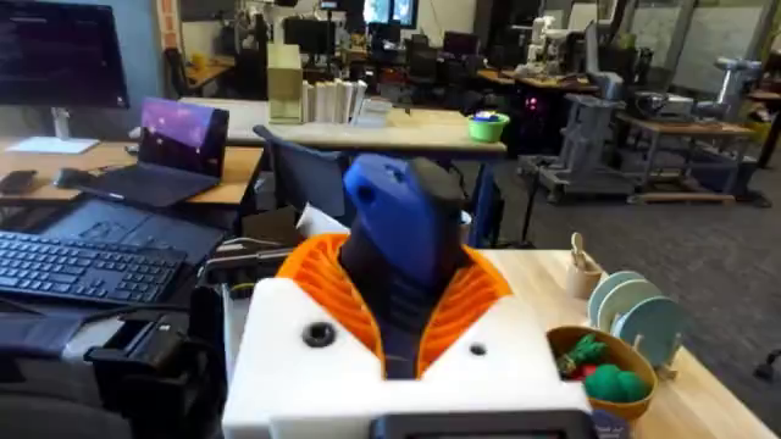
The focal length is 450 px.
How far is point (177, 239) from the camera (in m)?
0.861
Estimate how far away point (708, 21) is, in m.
4.748
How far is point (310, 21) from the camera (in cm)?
525.1
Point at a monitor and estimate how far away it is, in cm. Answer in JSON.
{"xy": [461, 43], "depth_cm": 562.1}
